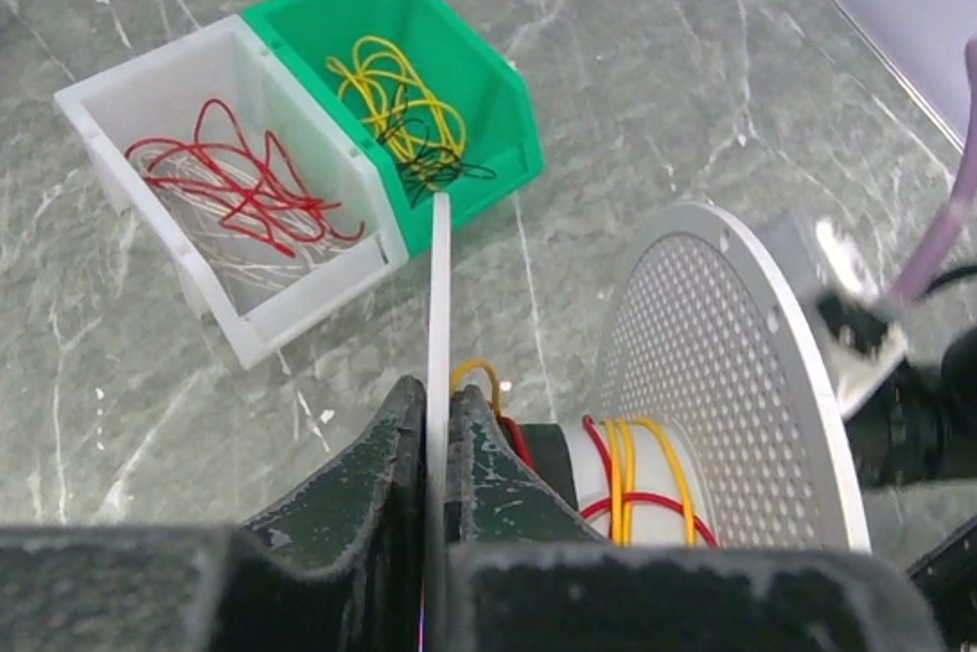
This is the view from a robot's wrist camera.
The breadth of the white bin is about 12.0 cm.
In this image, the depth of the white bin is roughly 46.1 cm.
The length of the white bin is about 18.6 cm.
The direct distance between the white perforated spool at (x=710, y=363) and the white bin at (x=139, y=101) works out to 40.6 cm.
